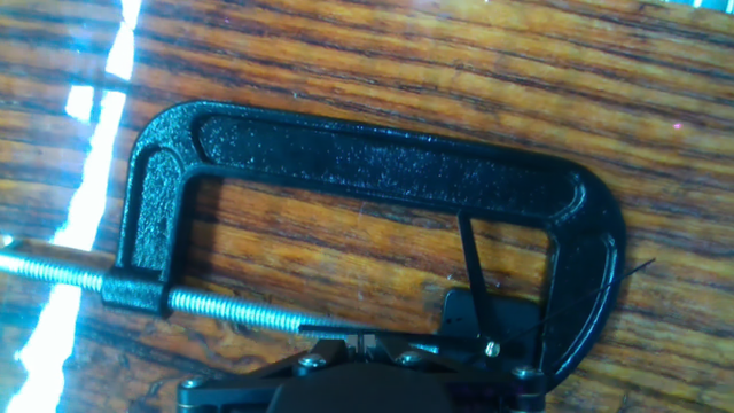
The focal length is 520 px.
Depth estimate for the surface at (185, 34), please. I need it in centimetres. 32.0
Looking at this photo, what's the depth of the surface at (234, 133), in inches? 12.2
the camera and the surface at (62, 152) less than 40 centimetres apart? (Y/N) Y
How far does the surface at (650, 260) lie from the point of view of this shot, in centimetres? 31.6
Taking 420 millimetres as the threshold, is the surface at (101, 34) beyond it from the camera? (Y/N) N
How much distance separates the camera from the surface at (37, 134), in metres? 0.328
